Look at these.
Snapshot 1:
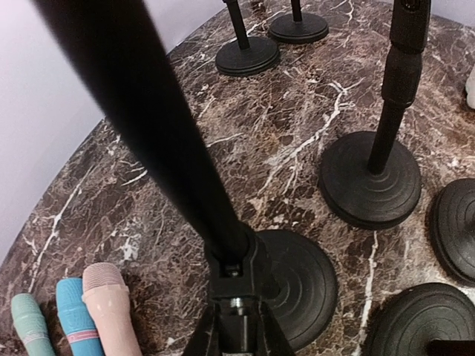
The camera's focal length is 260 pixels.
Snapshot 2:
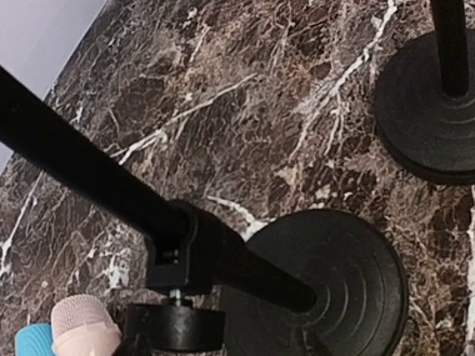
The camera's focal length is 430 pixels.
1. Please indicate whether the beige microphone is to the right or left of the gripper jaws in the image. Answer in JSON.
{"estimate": "left"}
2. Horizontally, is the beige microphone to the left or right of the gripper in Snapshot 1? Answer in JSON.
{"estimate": "left"}
